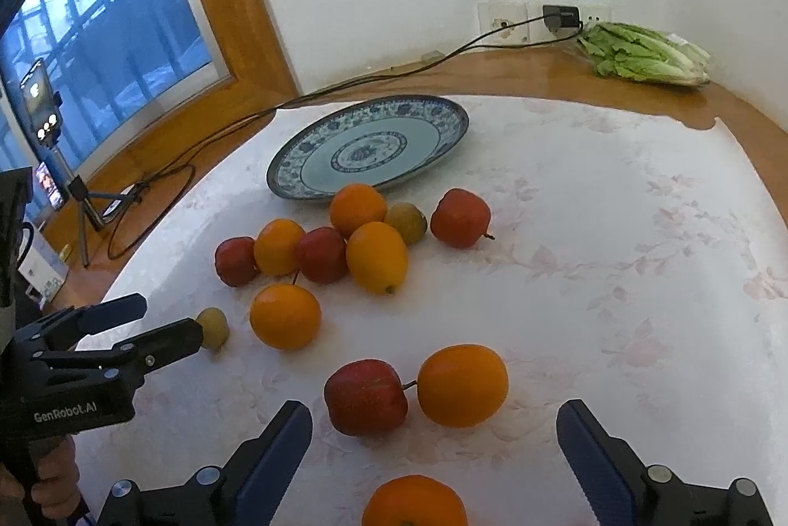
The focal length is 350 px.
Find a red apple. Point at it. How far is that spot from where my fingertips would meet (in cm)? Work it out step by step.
Where the fingertips would meet: pixel (437, 405), depth ≈ 12.9 cm
Red apple: pixel (365, 397), depth ≈ 12.1 cm
Forward = object depth − fingertip depth = 12.1 − 12.9 = -0.8 cm
Right of the fingertips ≈ -2.6 cm
Down from the fingertips ≈ -0.5 cm
Total distance = √(forward² + right² + down²) = √((-0.8)² + (-2.6)² + (-0.5)²) = 2.8 cm
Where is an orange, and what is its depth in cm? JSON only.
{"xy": [414, 522], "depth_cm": 9.2}
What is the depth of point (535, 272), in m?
0.17
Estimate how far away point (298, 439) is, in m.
0.10
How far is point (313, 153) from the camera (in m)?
0.29
